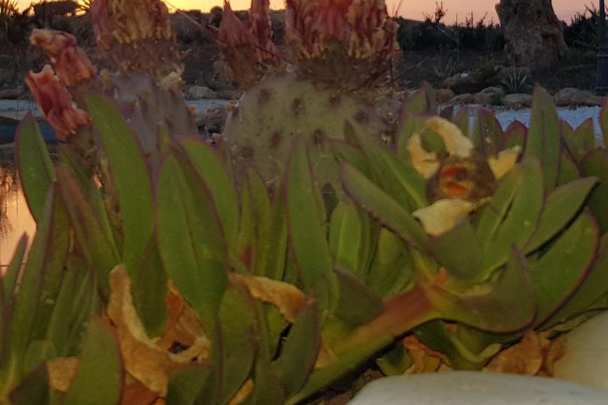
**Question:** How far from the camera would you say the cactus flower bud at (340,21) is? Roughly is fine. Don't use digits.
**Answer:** Sixty-five centimetres

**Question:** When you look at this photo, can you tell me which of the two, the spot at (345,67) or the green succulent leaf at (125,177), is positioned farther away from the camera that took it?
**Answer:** The spot at (345,67)

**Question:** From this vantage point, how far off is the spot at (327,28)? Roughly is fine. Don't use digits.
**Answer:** Sixty-six centimetres

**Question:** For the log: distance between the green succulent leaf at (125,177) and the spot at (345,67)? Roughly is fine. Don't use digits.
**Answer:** Eighteen centimetres

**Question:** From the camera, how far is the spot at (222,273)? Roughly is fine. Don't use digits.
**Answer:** Fifty-one centimetres

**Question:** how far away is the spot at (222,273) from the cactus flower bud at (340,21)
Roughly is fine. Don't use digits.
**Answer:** Eighteen centimetres

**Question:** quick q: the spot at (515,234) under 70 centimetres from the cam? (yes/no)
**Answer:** Yes

